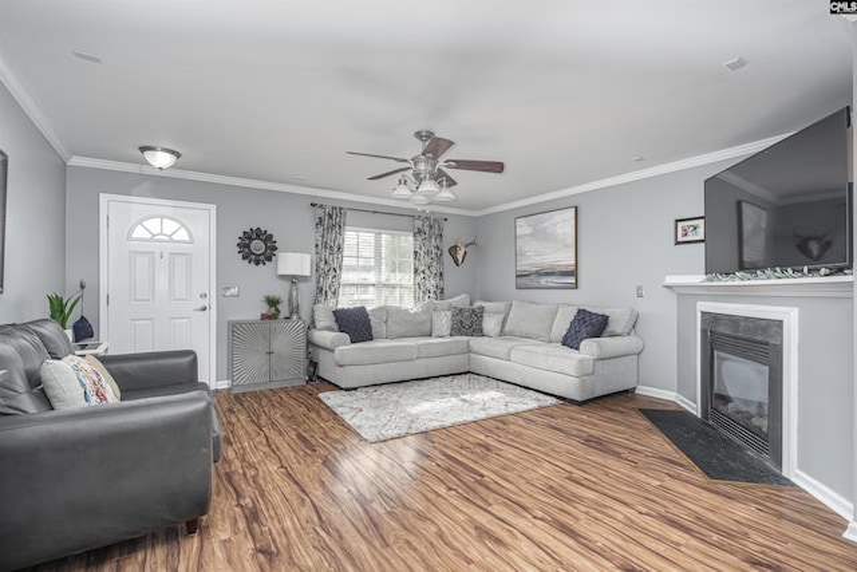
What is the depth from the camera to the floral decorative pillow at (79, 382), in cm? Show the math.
Opposite edges: (41, 382), (115, 382)
Real size across the view ≈ 34.3 cm
Apparent size = 115 − 41 = 74 px
Focal length ≈ 430 px
Depth = focal length × real size ÷ apparent size = 430 × 34.3 ÷ 74 = 199.3 cm
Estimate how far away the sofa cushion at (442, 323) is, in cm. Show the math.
Opposite edges: (441, 310), (441, 337)
Real size across the view ≈ 37.5 cm
Apparent size = 337 − 310 = 27 px
Depth = focal length × real size ÷ apparent size = 430 × 37.5 ÷ 27 = 597.2 cm
